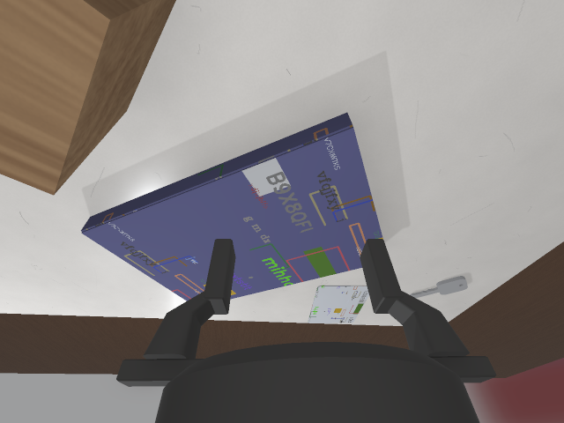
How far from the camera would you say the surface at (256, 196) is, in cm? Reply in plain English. 14.8 cm or so.
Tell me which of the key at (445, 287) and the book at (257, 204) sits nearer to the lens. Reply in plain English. Closer: the book
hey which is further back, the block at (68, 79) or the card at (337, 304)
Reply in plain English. The card is further.
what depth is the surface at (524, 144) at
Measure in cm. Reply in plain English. 14.4 cm from the camera.
